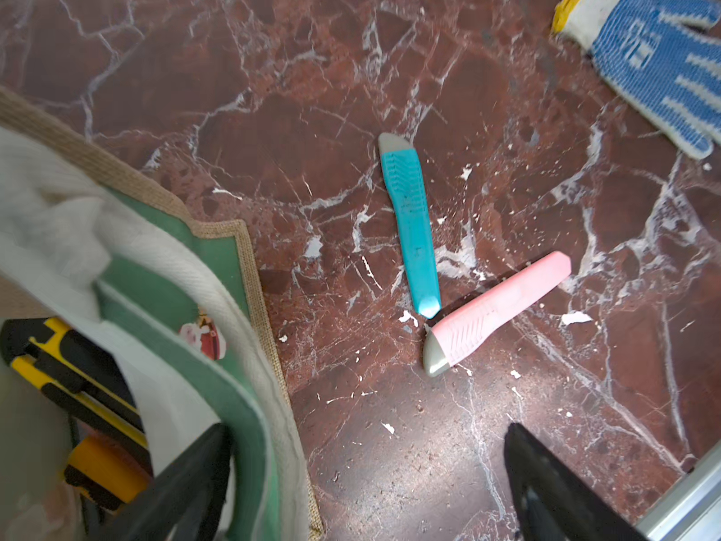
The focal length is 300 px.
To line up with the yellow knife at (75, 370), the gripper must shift left.
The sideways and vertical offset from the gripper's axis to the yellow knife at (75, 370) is 0.199 m to the left and 0.062 m down.
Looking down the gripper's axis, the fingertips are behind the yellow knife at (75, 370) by 0.091 m.
